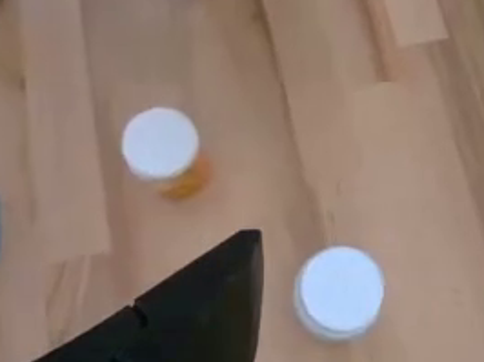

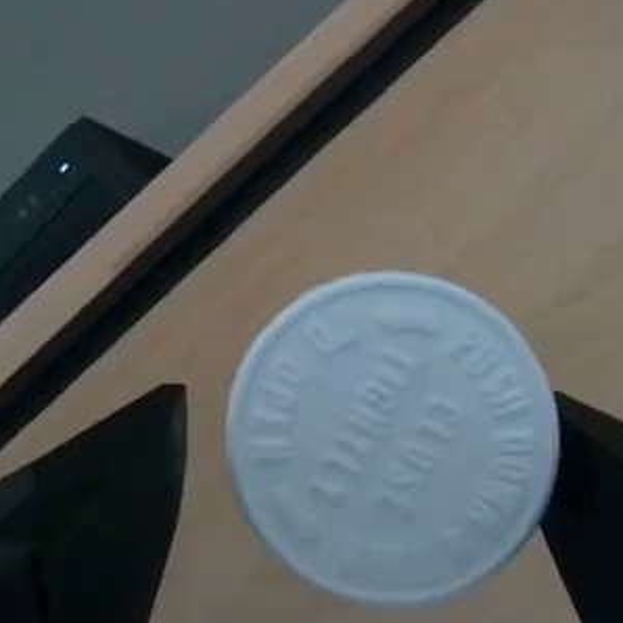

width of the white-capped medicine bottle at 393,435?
around 4.0 centimeters

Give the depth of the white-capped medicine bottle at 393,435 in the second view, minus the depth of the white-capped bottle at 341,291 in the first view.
-22.4 centimeters

